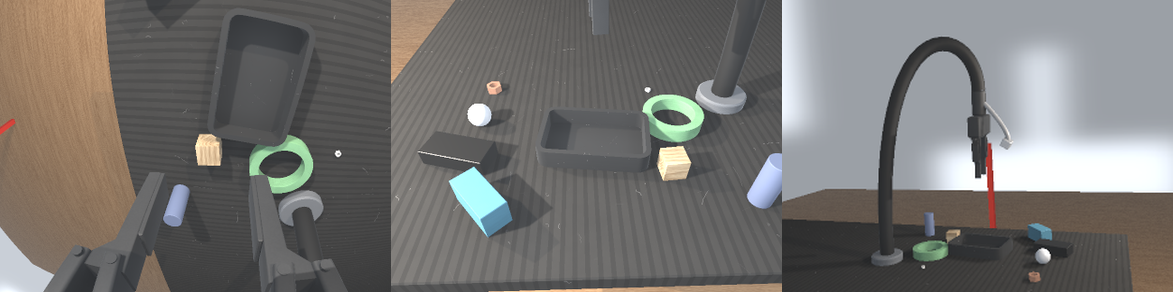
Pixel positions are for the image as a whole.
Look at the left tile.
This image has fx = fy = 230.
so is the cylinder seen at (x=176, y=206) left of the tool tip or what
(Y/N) Y
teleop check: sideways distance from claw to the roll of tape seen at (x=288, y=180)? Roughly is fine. right: 117 millimeters
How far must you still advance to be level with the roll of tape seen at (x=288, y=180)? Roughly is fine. 213 millimeters
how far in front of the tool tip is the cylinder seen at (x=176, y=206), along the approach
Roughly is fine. 179 millimeters
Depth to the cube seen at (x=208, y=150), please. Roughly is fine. 332 millimeters
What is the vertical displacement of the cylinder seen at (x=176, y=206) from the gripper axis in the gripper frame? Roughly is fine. down: 201 millimeters
